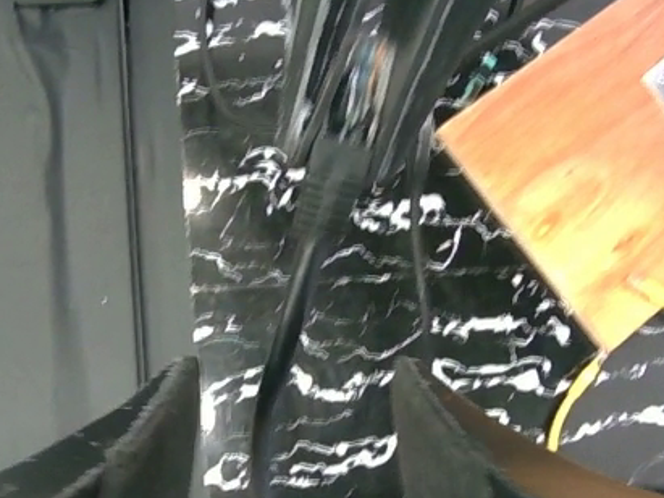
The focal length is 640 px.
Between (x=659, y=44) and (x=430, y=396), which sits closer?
(x=430, y=396)

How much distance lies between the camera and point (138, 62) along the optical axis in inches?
19.85

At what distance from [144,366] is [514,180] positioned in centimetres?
32.2

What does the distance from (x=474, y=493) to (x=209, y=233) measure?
42.6 centimetres

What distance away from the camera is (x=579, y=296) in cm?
50.4

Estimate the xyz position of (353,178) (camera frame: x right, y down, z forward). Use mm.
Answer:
(4, -14, 133)

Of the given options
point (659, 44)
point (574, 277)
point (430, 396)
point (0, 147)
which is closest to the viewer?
point (430, 396)

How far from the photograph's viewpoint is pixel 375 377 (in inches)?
18.95

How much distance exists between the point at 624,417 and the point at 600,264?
12.3 centimetres

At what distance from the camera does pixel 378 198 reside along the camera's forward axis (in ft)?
1.672

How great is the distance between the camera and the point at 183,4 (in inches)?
20.42

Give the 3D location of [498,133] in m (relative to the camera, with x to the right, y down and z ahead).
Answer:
(0.133, -0.092, 0.521)

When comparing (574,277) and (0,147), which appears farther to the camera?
(574,277)

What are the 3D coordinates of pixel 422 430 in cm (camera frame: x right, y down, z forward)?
(1.6, 3.3, 11.3)

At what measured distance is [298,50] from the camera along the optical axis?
123 mm

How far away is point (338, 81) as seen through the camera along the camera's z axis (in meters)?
0.126

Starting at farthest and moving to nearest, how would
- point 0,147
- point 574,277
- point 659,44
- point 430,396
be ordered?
1. point 659,44
2. point 574,277
3. point 0,147
4. point 430,396

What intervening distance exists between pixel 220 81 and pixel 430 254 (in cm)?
21.7

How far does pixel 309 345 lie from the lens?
0.479m

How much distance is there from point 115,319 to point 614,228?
39.8cm

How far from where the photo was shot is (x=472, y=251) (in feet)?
1.679

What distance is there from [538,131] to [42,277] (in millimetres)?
404

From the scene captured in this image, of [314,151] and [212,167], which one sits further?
[212,167]
